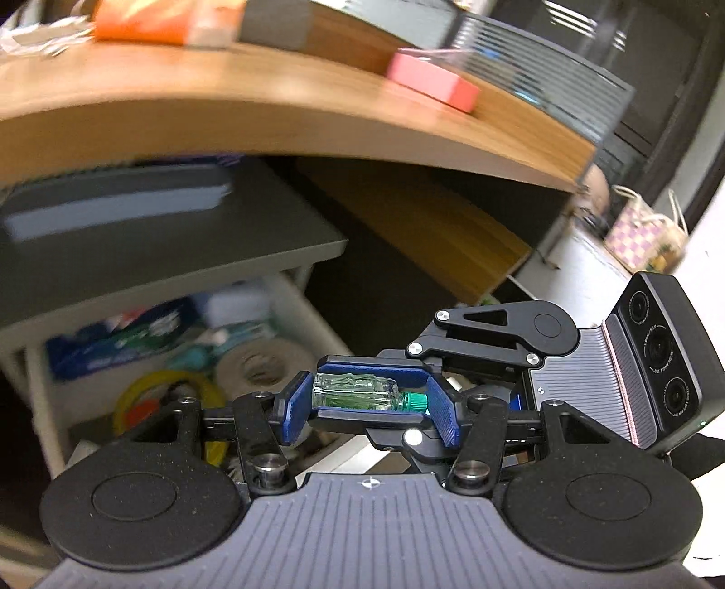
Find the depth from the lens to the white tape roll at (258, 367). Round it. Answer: 0.31m
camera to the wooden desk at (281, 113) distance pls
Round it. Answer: 0.12m
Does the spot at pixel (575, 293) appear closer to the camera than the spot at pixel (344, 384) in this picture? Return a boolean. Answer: False
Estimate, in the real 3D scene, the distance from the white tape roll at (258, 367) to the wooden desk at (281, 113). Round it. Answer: 0.25m
